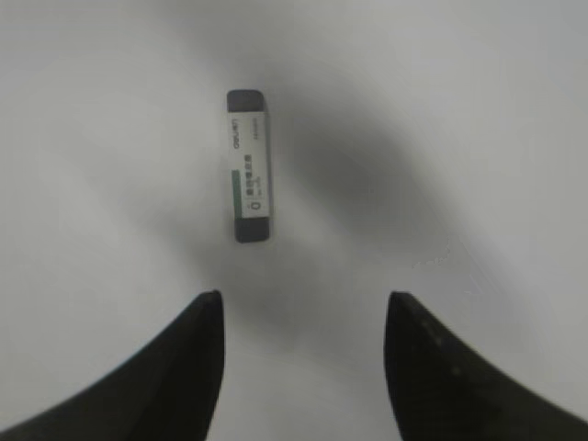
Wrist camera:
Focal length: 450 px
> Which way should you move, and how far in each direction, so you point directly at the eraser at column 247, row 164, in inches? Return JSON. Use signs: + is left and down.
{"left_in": 1.0, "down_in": -0.7}
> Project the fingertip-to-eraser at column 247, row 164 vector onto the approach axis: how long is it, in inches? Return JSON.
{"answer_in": 3.7}
